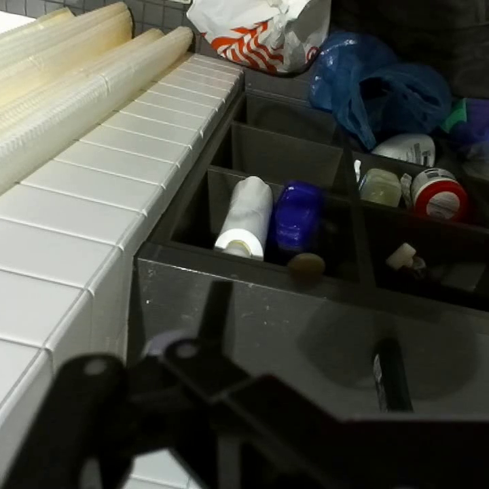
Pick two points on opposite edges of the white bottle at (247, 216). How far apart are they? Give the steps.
Actual size ~ 6.0 cm
Opposite edges: (228, 212), (268, 221)
Size in the image = sqrt((268 - 228)**2 + (221 - 212)**2) = 41 px
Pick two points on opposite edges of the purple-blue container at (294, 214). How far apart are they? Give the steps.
Actual size ~ 11.5 cm
Opposite edges: (289, 251), (303, 182)
Size in the image = sqrt((303 - 289)**2 + (251 - 182)**2) = 70 px
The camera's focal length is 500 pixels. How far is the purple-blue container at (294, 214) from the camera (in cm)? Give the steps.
Distance from the camera = focal length * actual size / size in the image = 500 * 11.5 / 70 = 82.1 cm
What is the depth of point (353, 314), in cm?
54.6
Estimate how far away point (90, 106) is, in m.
0.731
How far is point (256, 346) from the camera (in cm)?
57.8
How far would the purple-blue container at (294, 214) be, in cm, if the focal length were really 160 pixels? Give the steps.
Distance from the camera = focal length * actual size / size in the image = 160 * 11.5 / 70 = 26.3 cm
